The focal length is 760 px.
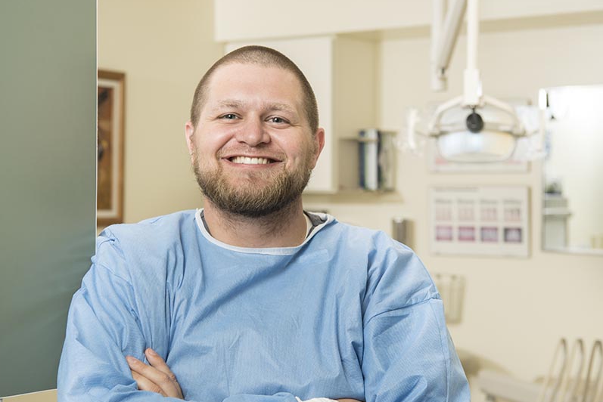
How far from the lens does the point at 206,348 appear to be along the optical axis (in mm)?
1216

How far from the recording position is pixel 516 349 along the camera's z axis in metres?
3.18

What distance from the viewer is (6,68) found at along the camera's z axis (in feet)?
3.84

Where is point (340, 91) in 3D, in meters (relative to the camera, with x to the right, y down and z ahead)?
(0.17, -0.47, 3.26)

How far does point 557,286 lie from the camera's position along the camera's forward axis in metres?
3.11

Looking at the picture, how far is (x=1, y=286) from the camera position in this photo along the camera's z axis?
46.5 inches

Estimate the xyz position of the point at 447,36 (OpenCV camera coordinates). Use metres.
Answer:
(0.44, -0.49, 2.28)

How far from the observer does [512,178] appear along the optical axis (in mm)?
3207

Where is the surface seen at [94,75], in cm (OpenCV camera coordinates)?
(-34, -21, 127)

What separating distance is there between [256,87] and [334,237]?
0.30 metres

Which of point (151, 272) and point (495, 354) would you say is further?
point (495, 354)

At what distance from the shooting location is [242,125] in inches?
49.0

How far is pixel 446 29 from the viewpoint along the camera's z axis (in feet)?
7.42

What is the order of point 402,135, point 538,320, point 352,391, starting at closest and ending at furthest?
point 352,391, point 402,135, point 538,320

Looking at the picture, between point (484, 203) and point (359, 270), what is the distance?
2.08 meters

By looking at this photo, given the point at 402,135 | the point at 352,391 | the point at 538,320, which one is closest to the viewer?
the point at 352,391

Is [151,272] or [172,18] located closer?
[151,272]

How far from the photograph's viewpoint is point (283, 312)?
1268 mm

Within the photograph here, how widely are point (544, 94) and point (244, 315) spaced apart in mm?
1516

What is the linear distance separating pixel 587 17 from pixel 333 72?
3.36 feet

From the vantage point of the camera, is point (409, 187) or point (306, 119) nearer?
point (306, 119)

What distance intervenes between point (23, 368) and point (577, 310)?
2428 millimetres

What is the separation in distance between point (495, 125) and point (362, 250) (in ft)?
3.27
